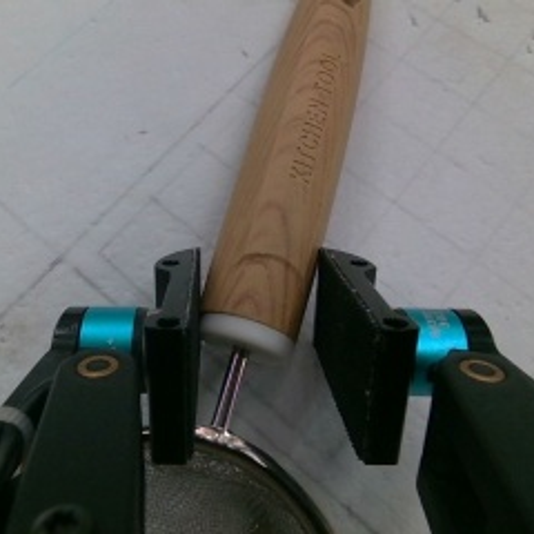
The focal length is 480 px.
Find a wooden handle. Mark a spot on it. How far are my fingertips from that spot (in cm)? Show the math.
Where the fingertips would meet: pixel (254, 299), depth: about 11.4 cm
Wooden handle: pixel (256, 285), depth: about 8.8 cm
Ahead = object depth - fingertip depth = 8.8 - 11.4 = -2.6 cm
Right of the fingertips: about -0.2 cm
Down from the fingertips: about -0.4 cm
Straight-line distance = sqrt(ahead^2 + right^2 + down^2) = sqrt((-2.6)^2 + (-0.2)^2 + (-0.4)^2) = 2.6 cm
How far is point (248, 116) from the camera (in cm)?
13.2
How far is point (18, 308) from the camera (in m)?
0.116
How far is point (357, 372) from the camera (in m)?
0.077
